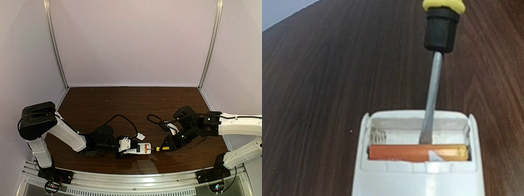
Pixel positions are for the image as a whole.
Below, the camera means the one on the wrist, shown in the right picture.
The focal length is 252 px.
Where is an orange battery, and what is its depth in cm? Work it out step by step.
Position in the image: (416, 152)
Edges: (368, 153), (468, 153)
Apparent size = 468 − 368 = 100 px
Real size ≈ 4.3 cm
Distance from the camera = focal length × real size ÷ apparent size = 252 × 4.3 ÷ 100 = 10.8 cm
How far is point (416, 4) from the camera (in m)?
0.33
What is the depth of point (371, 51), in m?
0.29
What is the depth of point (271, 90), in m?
0.33
